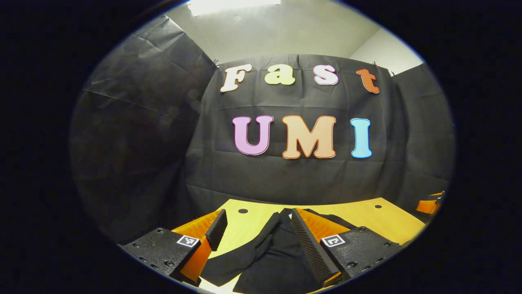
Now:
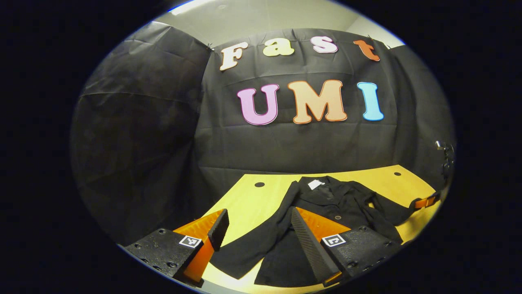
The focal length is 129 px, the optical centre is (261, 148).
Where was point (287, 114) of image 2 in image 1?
[277, 148]
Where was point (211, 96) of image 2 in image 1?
[207, 117]
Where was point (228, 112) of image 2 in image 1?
[222, 137]
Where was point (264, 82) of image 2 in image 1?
[260, 112]
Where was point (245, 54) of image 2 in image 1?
[247, 77]
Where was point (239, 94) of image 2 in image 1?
[234, 120]
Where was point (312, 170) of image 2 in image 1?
[295, 202]
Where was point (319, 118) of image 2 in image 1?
[307, 154]
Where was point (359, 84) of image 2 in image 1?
[352, 120]
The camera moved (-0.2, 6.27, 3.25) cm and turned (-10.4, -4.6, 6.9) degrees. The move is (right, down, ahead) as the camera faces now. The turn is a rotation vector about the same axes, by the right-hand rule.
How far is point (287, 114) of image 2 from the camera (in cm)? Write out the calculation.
Match in image 1: (277, 148)
Lens distortion: too large to triangulate
Depth by eye ≈ 72.3 cm
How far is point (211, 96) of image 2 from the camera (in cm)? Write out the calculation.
Match in image 1: (207, 117)
Lens distortion: too large to triangulate
Depth by eye ≈ 87.5 cm
